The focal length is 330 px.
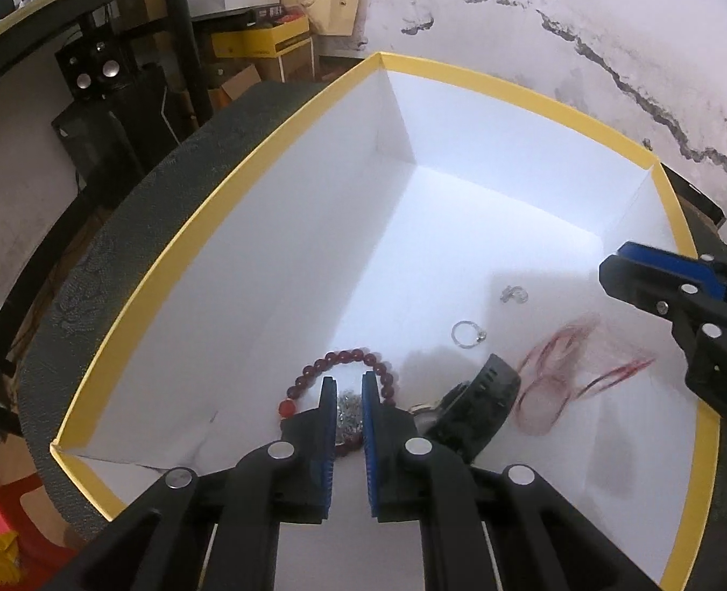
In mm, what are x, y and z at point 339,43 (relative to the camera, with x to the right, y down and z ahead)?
(-95, -1194, 1219)

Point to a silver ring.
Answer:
(467, 334)

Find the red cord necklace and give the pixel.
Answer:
(555,379)

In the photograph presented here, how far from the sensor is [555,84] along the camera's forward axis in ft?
3.474

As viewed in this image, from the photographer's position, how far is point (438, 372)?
19.0 cm

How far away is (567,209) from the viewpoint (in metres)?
0.249

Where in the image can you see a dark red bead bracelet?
(340, 366)

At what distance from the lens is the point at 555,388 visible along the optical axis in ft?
0.603

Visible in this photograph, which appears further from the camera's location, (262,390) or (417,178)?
(417,178)

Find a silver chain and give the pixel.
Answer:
(348,417)

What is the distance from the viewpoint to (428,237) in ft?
0.790

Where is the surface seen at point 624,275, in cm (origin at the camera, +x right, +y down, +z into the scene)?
(11.2, -0.9, 10.7)

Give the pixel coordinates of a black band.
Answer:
[480, 406]

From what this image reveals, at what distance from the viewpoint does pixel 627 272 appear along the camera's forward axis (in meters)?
0.106

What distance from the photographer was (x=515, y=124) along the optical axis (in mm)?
210

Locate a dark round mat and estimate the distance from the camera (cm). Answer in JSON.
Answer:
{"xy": [130, 212], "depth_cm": 25.5}

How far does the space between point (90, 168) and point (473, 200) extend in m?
1.092

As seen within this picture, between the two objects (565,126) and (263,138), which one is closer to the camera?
(565,126)

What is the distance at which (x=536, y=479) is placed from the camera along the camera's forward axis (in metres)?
0.063

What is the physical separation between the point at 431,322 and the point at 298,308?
8.5cm

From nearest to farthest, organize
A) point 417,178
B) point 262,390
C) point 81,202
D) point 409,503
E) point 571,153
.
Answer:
point 409,503 < point 262,390 < point 571,153 < point 417,178 < point 81,202

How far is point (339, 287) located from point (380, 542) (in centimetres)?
15.9

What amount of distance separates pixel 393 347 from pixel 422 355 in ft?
0.059
